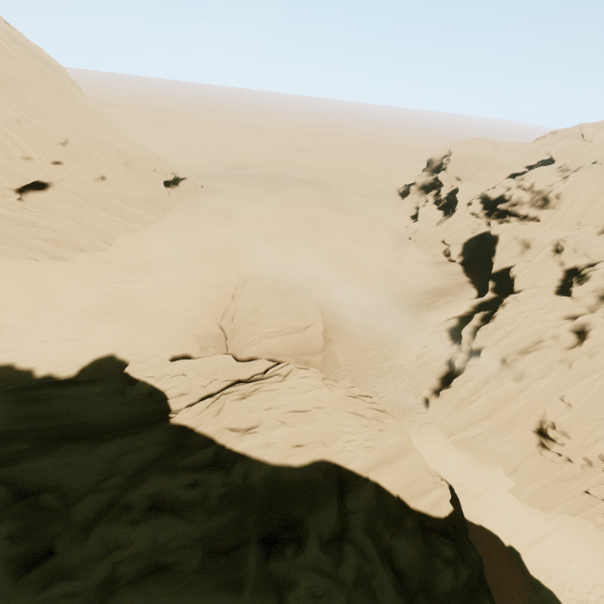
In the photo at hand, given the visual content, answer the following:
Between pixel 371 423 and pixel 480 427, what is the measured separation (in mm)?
15435

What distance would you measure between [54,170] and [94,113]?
30.1 ft

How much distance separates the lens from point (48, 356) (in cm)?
2312

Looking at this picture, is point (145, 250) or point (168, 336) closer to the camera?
point (168, 336)

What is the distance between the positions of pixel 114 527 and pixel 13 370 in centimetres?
2088

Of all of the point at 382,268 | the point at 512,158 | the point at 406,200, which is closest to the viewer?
the point at 382,268

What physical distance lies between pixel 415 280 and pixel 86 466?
39.5 m

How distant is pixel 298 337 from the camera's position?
25250mm

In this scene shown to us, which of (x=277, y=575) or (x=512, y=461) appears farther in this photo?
(x=512, y=461)

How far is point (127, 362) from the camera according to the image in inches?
941

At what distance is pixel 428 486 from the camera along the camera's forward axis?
37.7 ft

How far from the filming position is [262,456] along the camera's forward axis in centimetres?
959

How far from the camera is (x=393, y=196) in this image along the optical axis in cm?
7812

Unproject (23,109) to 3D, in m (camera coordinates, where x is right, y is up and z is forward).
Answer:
(-25.94, 17.95, 28.09)

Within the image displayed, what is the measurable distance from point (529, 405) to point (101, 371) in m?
31.8

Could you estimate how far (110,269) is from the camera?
95.0ft

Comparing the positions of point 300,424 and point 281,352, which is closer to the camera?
point 300,424

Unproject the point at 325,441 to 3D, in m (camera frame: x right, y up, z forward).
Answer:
(0.84, -5.03, 10.91)

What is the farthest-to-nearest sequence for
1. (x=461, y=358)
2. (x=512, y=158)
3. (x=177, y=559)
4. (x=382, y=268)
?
1. (x=512, y=158)
2. (x=382, y=268)
3. (x=461, y=358)
4. (x=177, y=559)

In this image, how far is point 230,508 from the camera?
8992mm

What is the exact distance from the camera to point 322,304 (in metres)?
33.1

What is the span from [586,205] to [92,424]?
5269cm

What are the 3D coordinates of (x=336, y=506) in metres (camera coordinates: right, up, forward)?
(1.11, -6.57, 9.71)
